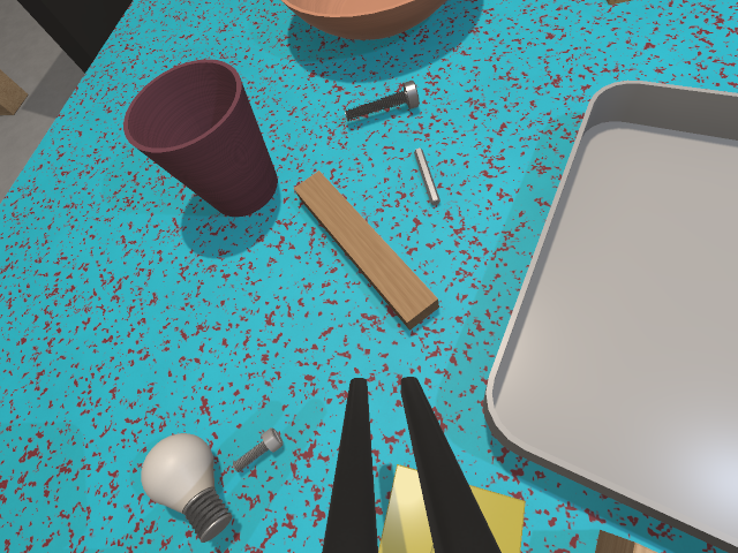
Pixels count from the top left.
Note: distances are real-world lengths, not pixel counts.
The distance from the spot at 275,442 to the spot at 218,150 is 16.6 centimeters.
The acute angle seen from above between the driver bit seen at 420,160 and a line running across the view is 79°.
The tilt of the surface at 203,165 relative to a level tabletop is 82°.
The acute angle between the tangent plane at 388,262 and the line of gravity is 90°.
